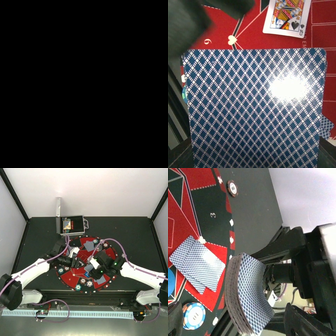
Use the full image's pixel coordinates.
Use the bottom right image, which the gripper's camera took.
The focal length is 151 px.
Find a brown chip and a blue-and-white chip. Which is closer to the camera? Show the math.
Brown chip: pixel (232, 188), depth ≈ 35.8 cm
Blue-and-white chip: pixel (194, 315), depth ≈ 23.2 cm
Compare the depths: 23.2 < 35.8
Closer to the camera: blue-and-white chip
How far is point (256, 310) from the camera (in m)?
0.120
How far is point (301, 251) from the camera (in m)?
0.157
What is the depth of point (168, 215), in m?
0.224
